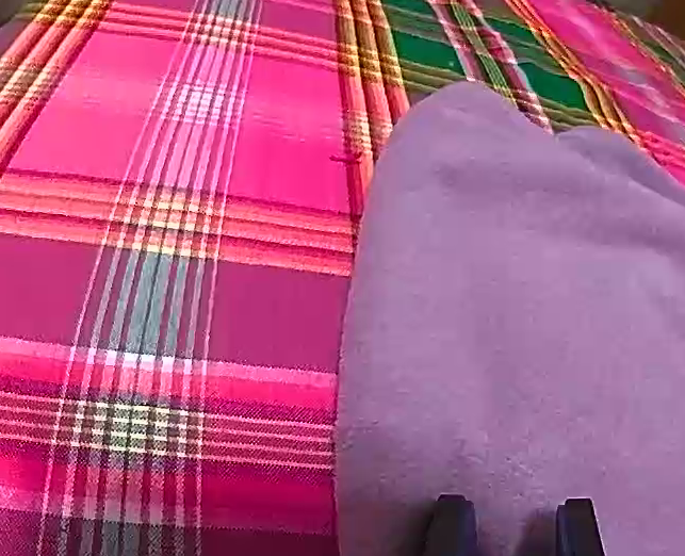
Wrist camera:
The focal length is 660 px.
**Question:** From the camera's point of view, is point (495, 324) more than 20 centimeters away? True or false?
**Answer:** false

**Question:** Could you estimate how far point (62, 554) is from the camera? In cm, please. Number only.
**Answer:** 11.0

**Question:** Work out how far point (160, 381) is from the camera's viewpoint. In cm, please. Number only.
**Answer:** 14.4

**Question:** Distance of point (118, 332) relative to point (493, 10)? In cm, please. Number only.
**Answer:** 37.7

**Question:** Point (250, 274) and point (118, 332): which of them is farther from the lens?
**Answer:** point (250, 274)

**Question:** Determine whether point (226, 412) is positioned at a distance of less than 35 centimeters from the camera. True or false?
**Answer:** true

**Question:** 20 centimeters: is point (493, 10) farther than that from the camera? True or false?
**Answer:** true

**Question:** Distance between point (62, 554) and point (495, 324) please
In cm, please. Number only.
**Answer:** 11.0

